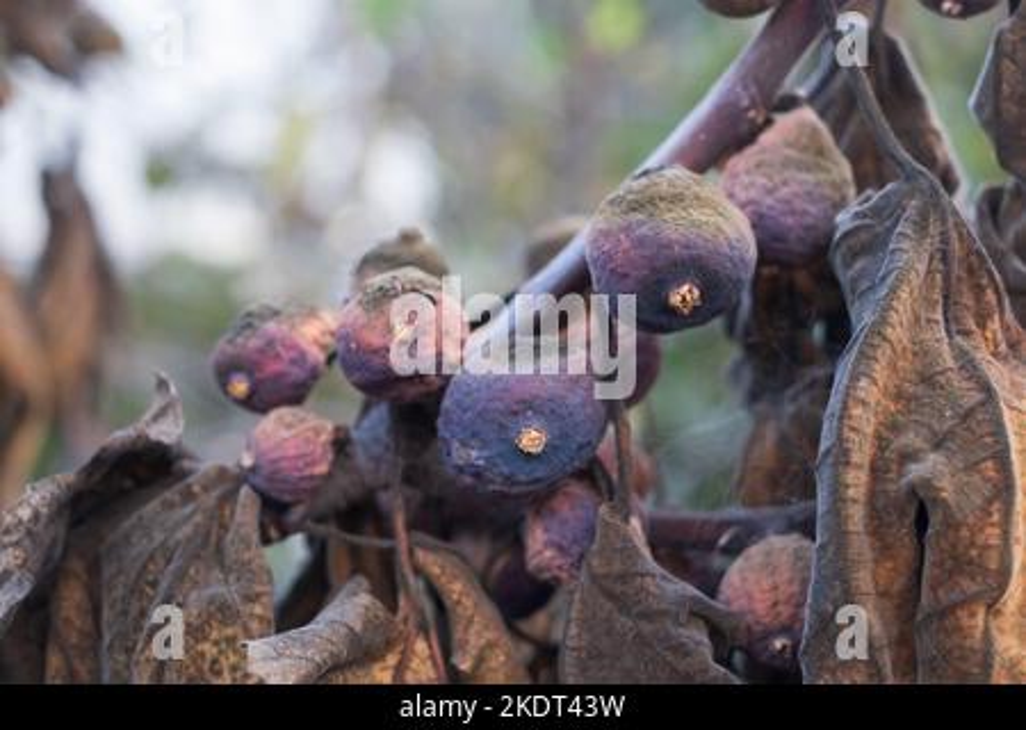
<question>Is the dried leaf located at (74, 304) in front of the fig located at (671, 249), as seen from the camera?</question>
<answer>no</answer>
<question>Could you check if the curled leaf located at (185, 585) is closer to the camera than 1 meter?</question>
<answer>yes</answer>
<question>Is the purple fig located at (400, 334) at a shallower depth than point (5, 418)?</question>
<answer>yes</answer>
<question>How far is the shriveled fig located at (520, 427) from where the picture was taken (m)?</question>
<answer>It's roughly 0.503 meters from the lens.</answer>
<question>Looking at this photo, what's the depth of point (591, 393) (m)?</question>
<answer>0.512 meters.</answer>
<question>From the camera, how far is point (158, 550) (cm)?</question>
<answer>I'd say 54.7 centimeters.</answer>
